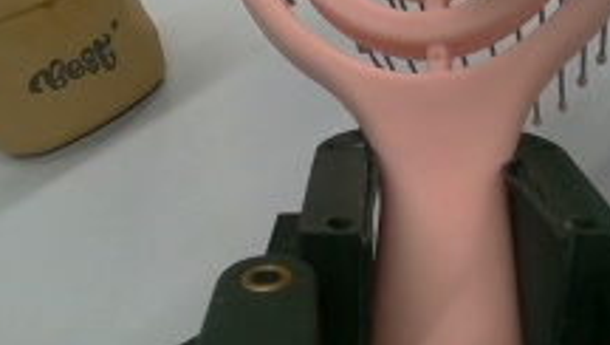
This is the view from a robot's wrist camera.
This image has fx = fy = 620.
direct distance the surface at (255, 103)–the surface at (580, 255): 20.2 cm
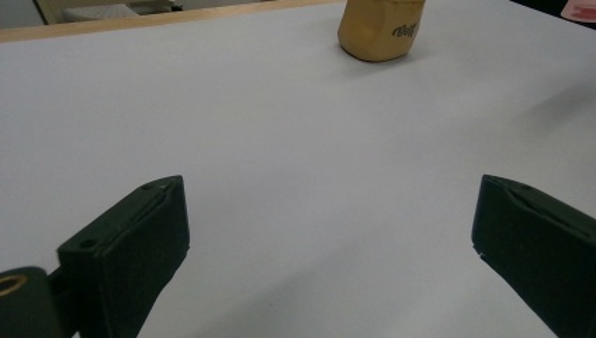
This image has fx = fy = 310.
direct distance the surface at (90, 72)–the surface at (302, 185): 21.8 cm
